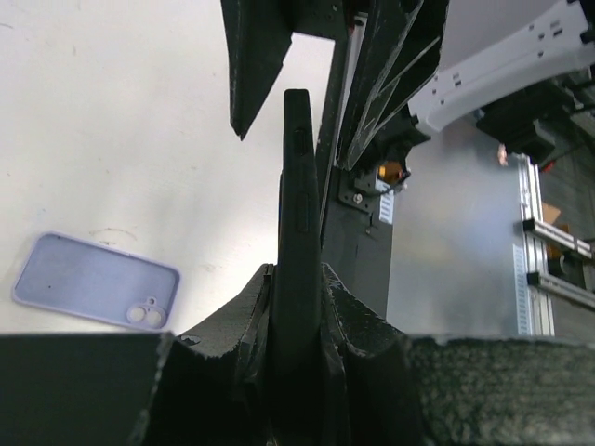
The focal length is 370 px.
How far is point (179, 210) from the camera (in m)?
0.448
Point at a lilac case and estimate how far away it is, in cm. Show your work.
Pixel: (71, 276)
Opposite edges: (87, 316), (106, 248)
Size in pixels = sqrt((106 - 87)^2 + (316 - 248)^2) = 71 px
Real size: about 7.3 cm
Distance from the camera = focal length * real size / size in pixels = 370 * 7.3 / 71 = 38.0 cm
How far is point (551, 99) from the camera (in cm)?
69.0
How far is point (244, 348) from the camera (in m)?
0.066
